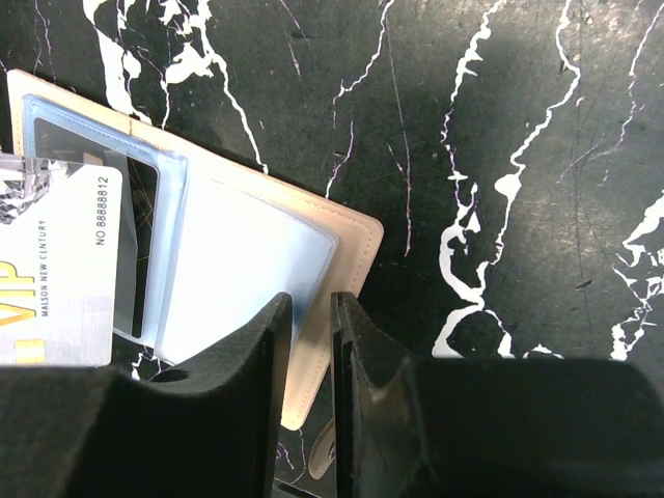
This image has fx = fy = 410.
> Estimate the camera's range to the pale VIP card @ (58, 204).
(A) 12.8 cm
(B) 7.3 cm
(A) 12.8 cm
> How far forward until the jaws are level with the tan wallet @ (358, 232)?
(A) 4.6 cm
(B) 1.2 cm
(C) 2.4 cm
(B) 1.2 cm
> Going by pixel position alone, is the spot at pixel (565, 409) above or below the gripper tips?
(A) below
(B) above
(A) below
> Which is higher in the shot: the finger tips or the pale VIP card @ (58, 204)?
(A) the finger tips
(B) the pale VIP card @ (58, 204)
(B) the pale VIP card @ (58, 204)
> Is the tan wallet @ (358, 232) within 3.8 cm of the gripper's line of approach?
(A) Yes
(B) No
(A) Yes
